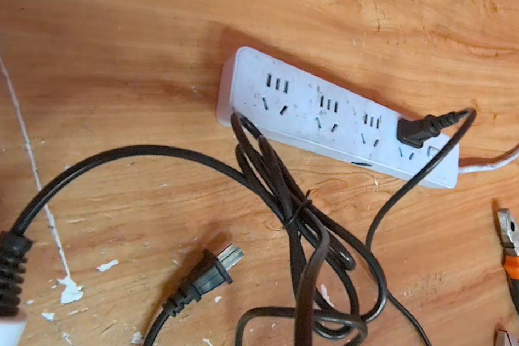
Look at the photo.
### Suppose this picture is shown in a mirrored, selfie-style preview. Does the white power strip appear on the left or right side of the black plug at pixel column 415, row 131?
right

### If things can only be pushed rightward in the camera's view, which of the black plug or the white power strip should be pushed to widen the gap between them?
the black plug

